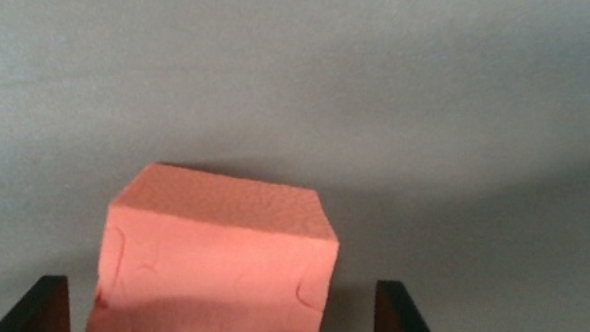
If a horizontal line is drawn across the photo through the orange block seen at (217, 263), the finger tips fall below it.
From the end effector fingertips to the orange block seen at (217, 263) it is 4.8 cm.
